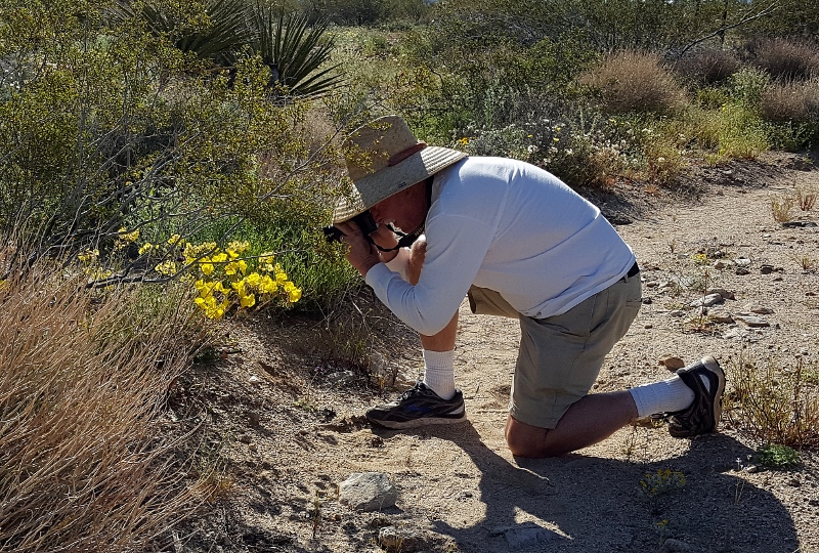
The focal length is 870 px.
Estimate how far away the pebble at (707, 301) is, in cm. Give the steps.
Edges: (691, 306), (722, 296)
Real size ≈ 18.7 cm
Apparent size = sqrt((722 - 691)^2 + (306 - 296)^2) = 33 px
Distance from the camera = focal length * real size / apparent size = 870 * 18.7 / 33 = 493.0 cm
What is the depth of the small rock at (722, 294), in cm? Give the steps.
Edges: (708, 291), (734, 297)
Real size ≈ 16.4 cm
Apparent size = sqrt((734 - 708)^2 + (297 - 291)^2) = 27 px
Distance from the camera = focal length * real size / apparent size = 870 * 16.4 / 27 = 528.4 cm
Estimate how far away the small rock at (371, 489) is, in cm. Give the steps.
Edges: (338, 491), (398, 491)
Real size ≈ 20.1 cm
Apparent size = 398 - 338 = 60 px
Distance from the camera = focal length * real size / apparent size = 870 * 20.1 / 60 = 291.4 cm
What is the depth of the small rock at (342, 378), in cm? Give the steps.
Edges: (326, 379), (355, 375)
Real size ≈ 13.1 cm
Apparent size = sqrt((355 - 326)^2 + (379 - 375)^2) = 29 px
Distance from the camera = focal length * real size / apparent size = 870 * 13.1 / 29 = 393.0 cm
